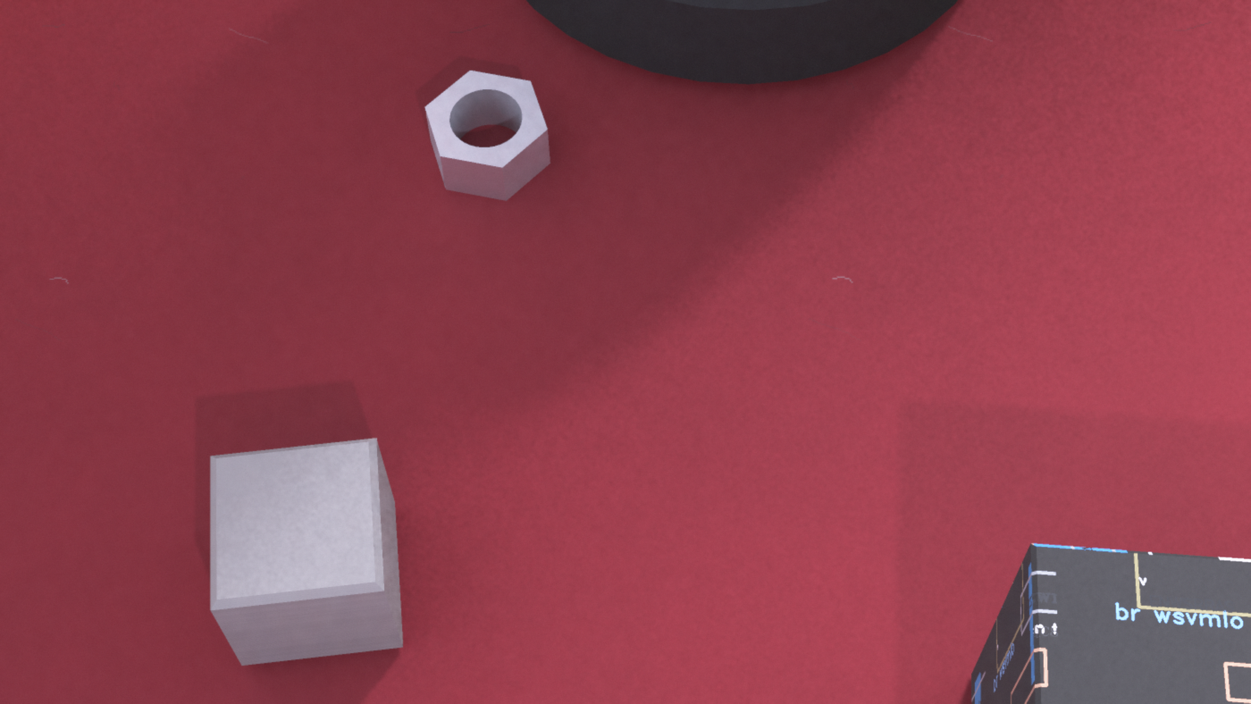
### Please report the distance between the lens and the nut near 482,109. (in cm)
Approx. 42.8 centimetres

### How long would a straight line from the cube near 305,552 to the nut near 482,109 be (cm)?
Approx. 13.2 centimetres

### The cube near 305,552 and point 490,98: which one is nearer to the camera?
The cube near 305,552

